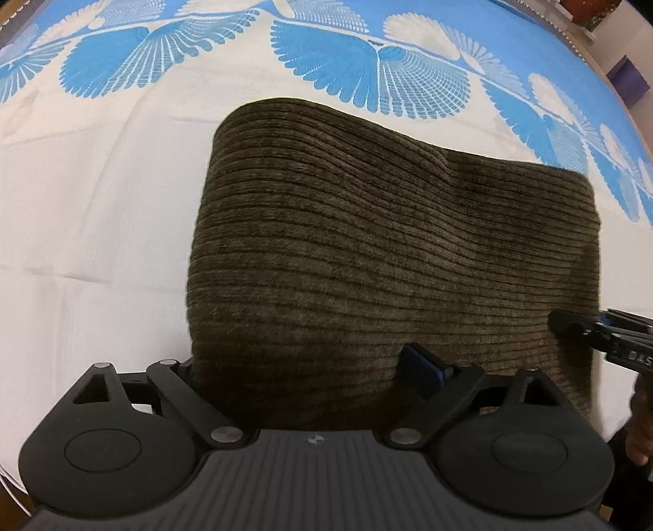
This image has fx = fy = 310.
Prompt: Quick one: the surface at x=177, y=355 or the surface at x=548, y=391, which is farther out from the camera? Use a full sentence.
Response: Comparing the surface at x=548, y=391 with the surface at x=177, y=355, the object at greater depth is the surface at x=177, y=355.

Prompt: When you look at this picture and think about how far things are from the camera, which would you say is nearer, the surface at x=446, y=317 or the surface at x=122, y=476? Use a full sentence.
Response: The surface at x=446, y=317 and the surface at x=122, y=476 differ in depth, and the closer of them is the surface at x=122, y=476.

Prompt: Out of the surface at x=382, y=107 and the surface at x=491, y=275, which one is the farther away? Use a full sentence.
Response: Given the surface at x=382, y=107 and the surface at x=491, y=275, the farther one from the lens is the surface at x=382, y=107.

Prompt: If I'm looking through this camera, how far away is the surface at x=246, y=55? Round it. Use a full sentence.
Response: The distance between the lens and the surface at x=246, y=55 is 26 centimetres.

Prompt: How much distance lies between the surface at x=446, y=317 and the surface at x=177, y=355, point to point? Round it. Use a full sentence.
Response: The surface at x=446, y=317 and the surface at x=177, y=355 are 16 centimetres apart.

